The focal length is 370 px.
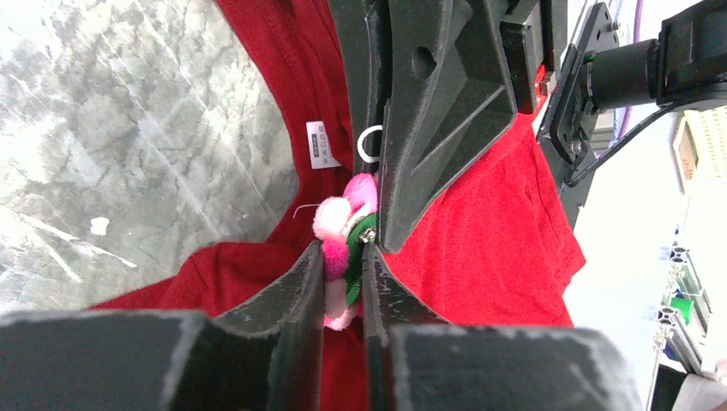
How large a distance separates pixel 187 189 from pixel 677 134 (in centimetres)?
79.8

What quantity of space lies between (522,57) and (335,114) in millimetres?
102

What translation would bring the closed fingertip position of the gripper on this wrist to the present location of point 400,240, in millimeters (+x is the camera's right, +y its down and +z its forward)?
(22, -4, 7)

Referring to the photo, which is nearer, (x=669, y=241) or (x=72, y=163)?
(x=72, y=163)

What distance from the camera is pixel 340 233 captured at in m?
0.132

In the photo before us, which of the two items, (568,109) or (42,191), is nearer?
(42,191)

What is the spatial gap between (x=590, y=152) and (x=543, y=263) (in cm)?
16.5

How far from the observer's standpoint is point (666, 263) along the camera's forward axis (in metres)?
0.655

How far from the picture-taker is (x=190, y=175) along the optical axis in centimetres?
16.9

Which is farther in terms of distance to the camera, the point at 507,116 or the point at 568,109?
the point at 568,109

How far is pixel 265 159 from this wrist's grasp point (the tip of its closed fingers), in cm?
7.4

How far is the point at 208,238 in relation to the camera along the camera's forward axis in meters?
0.175

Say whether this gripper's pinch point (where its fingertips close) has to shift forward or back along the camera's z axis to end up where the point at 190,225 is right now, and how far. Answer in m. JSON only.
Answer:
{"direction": "forward", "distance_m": 0.020}

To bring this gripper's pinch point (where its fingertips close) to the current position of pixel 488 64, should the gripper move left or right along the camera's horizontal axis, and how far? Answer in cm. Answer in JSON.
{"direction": "right", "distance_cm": 5.0}

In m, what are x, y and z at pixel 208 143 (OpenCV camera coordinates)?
(-0.072, -0.030, 0.174)

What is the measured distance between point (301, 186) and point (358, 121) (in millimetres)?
70

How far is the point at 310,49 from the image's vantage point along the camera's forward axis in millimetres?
191

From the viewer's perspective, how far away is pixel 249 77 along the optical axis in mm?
185

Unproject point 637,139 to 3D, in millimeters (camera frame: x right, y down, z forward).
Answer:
(400, -100, 533)

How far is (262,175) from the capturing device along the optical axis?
0.191 m

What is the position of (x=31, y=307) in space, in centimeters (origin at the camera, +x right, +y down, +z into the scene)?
(-12.4, 3.7, 13.7)

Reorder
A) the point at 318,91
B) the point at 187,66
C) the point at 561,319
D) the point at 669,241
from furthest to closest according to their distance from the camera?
1. the point at 669,241
2. the point at 561,319
3. the point at 318,91
4. the point at 187,66

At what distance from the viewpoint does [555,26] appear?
12.5cm

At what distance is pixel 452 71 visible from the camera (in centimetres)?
13.0

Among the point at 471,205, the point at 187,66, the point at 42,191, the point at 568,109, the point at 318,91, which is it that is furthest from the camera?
the point at 568,109

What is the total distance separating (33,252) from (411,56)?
0.502ft
